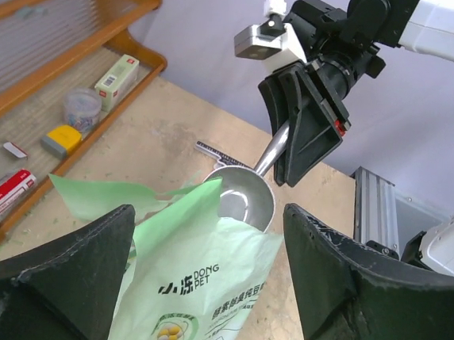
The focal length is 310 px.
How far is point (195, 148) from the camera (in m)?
0.616
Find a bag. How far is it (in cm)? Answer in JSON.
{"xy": [194, 279], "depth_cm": 24.3}
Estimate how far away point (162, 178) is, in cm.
54.8
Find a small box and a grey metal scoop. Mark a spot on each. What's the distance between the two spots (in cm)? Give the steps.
Small box: at (114, 85), depth ≈ 56.4 cm
Grey metal scoop: at (247, 199), depth ≈ 34.7 cm
Difference across the image ≈ 29.0 cm
Depth difference = 56.4 - 34.7 = 21.7 cm
Total distance = √(difference across the image² + depth difference²) = √(29.0² + 21.7²) = 36.2 cm
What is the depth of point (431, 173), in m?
0.705
